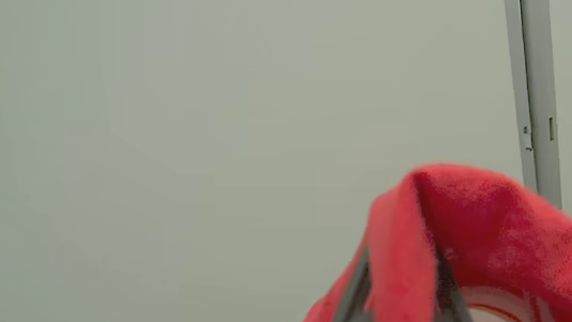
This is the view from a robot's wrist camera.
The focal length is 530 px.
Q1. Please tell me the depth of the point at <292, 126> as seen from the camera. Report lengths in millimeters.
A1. Approx. 553 mm

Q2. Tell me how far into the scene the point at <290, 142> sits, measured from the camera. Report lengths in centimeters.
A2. Approx. 55.4 cm

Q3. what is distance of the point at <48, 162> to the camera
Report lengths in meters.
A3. Approx. 0.466 m

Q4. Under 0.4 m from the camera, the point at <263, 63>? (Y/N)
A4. N

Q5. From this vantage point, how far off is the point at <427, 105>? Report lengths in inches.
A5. Approx. 24.5 in

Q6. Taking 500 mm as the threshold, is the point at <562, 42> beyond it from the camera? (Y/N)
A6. Y

